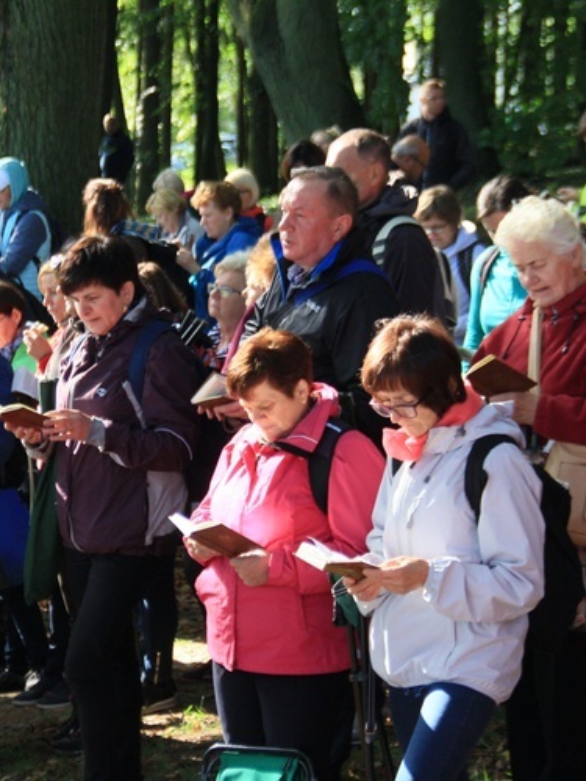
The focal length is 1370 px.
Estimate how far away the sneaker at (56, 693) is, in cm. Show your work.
Opposite edges: (37, 708), (68, 684)
Actual size across the line of sight ≈ 19.0 cm
Size in the image = sqrt((68 - 37)^2 + (708 - 684)^2) = 39 px
Distance = focal length * actual size / size in the image = 1370 * 19.0 / 39 = 667.4 cm
